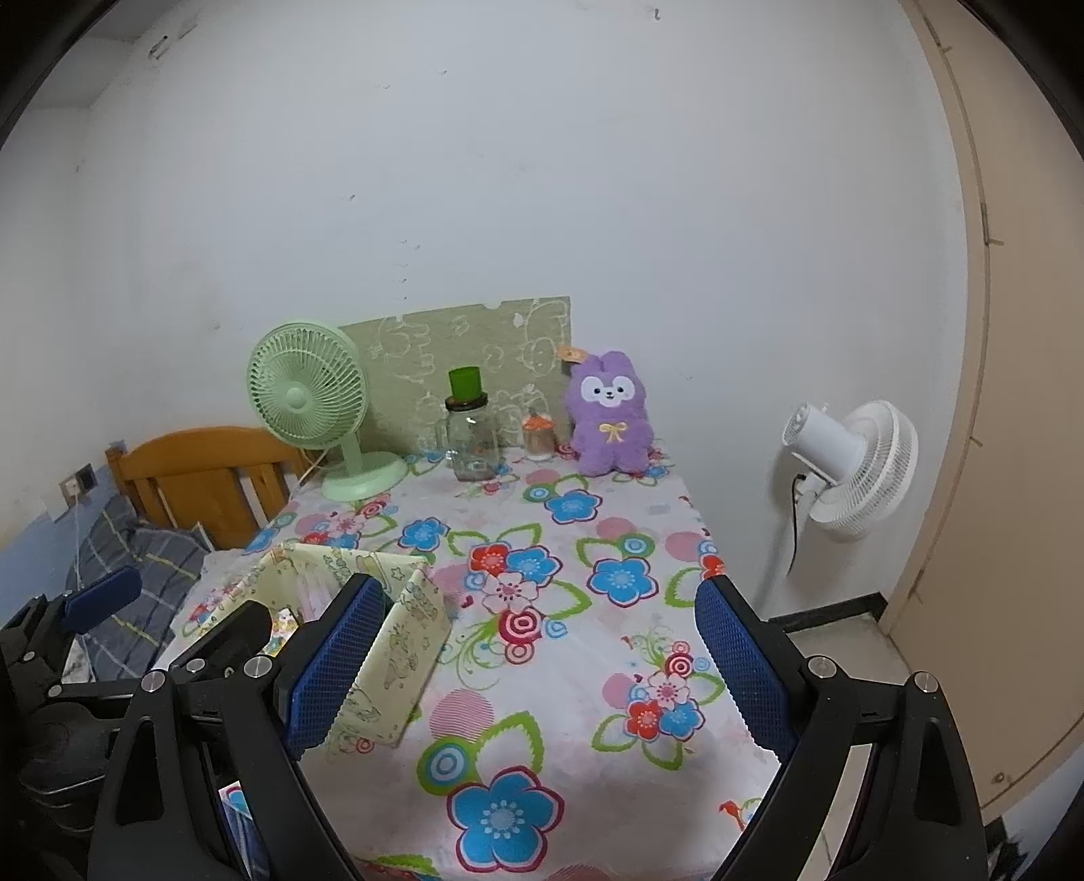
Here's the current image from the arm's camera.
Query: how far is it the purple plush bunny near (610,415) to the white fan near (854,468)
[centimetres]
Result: Straight line: 47.4 centimetres.
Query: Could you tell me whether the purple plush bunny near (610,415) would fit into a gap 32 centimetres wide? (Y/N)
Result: Y
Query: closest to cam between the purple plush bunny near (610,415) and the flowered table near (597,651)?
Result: The flowered table, I think.
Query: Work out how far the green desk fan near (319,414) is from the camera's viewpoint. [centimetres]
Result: Close to 58.0 centimetres.
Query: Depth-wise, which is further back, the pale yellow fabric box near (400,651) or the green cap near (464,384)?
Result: The green cap is further.
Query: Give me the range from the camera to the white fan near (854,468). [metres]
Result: I'd say 0.605 metres.
